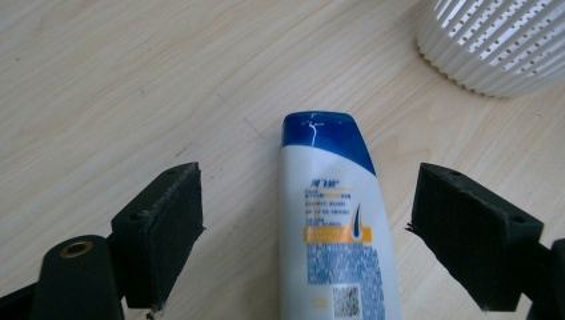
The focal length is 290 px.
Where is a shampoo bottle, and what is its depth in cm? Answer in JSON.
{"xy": [337, 220], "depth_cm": 14.1}
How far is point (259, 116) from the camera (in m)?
0.20
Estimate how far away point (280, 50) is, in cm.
21.3
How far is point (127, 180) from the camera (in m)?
0.18
